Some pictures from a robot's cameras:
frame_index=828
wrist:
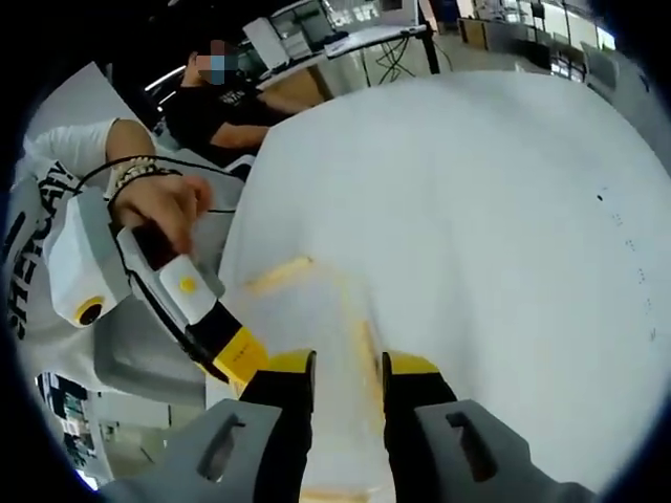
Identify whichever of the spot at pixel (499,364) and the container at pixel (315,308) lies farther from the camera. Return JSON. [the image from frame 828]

{"value": "container at pixel (315,308)"}

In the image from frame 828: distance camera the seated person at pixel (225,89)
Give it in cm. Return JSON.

{"value_cm": 69}

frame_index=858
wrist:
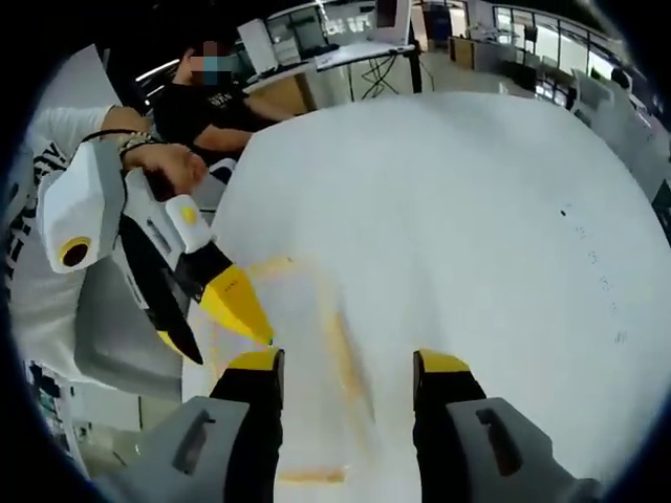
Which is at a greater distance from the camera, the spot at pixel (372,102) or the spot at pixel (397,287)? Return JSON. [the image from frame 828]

{"value": "spot at pixel (372,102)"}

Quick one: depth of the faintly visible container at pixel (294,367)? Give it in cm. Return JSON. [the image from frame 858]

{"value_cm": 20}

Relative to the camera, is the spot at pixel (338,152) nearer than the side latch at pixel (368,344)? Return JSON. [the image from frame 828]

{"value": false}

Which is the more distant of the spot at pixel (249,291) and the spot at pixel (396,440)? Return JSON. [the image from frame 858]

{"value": "spot at pixel (396,440)"}

